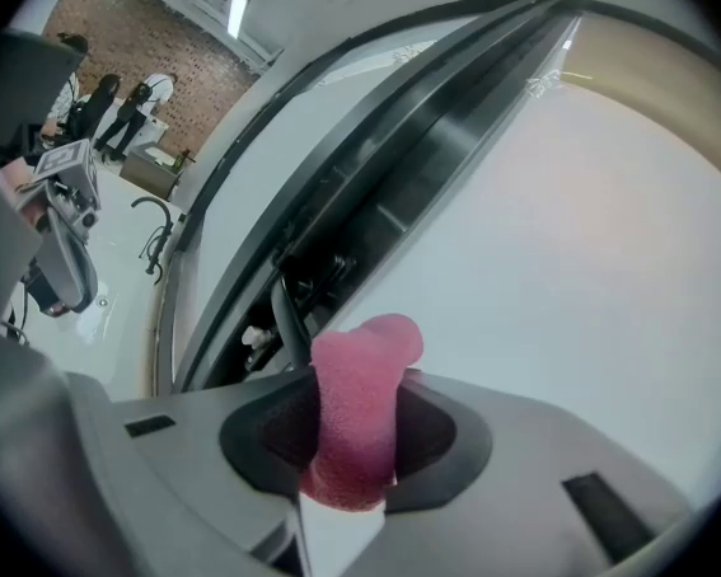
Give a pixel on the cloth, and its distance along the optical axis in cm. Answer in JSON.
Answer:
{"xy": [359, 397], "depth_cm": 8.2}

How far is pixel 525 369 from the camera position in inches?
4.35

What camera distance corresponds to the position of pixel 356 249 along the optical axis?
196 mm

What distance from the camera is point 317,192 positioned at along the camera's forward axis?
7.76 inches

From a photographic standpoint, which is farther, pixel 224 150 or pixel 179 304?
pixel 224 150

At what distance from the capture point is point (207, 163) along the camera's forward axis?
1.549 meters

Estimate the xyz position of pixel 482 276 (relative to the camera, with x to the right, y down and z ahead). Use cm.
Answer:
(9.9, -0.8, 14.1)

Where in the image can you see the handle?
(286, 325)

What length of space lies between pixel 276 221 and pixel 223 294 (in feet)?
0.424

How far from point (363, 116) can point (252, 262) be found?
224 millimetres

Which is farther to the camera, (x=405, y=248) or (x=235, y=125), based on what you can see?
(x=235, y=125)

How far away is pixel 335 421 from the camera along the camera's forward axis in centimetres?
8.2

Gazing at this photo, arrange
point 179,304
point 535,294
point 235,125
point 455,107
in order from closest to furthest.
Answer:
point 535,294
point 455,107
point 179,304
point 235,125

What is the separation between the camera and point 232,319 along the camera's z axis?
226 millimetres

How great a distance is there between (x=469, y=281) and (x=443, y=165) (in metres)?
0.122

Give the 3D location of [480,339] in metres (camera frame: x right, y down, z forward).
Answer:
(0.091, 0.041, 0.133)

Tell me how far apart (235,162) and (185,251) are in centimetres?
89.4

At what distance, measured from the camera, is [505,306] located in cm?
12.8

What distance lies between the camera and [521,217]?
13.0 centimetres
